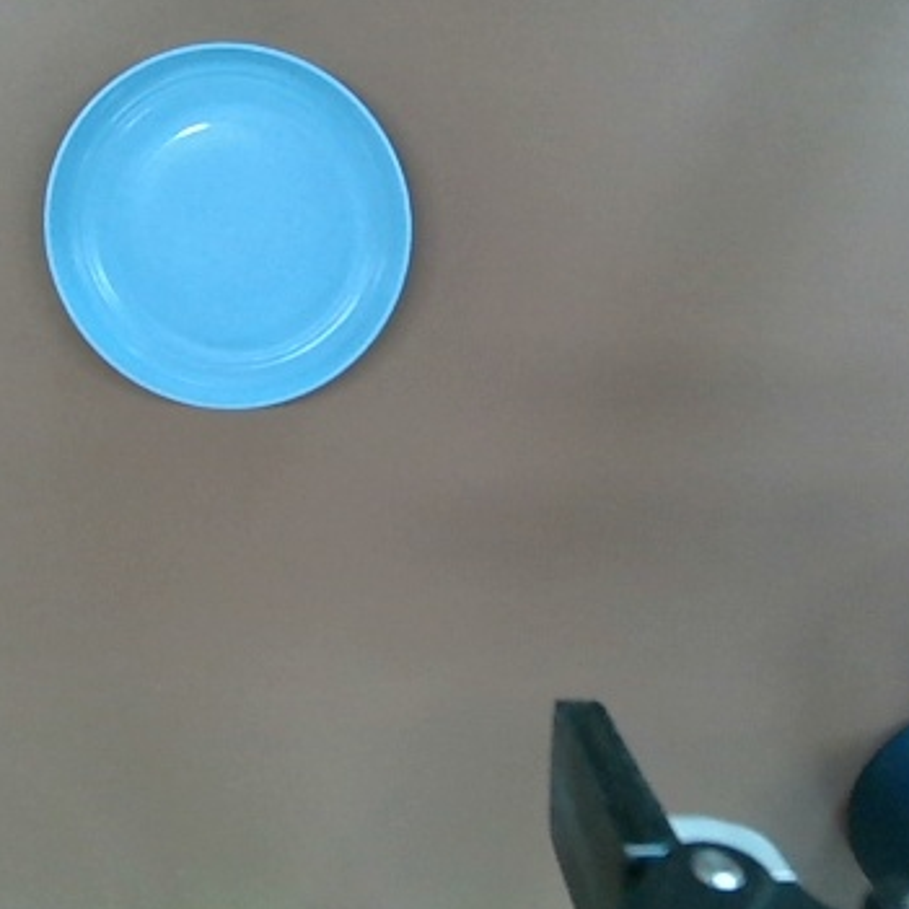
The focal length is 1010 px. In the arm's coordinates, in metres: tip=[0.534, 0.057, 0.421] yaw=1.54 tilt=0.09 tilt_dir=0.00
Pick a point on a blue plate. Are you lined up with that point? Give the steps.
Blue plate: pixel (226, 205)
Going straight down, the gripper lands at: (304, 317)
Error right in the picture: about -0.042 m
Error up in the picture: about 0.064 m
Picture right, in the arm's axes = (cos(yaw), sin(yaw)) = (cos(1.54), sin(1.54)) = (0.031, 1.000)
Picture up, in the arm's axes = (-sin(yaw), cos(yaw)) = (-1.000, 0.031)
Move = error right * picture right + error up * picture up = -0.042 * (0.031, 1.000) + 0.064 * (-1.000, 0.031) = (-0.065, -0.040) m
Goal = tip + move = (0.534, 0.057) + (-0.065, -0.040) = (0.469, 0.017) m
Length of the move = sqrt((-0.065)^2 + (-0.040)^2) = 0.076 m
Lined up (within 0.02 m)? 0.076 >= 0.02, so no
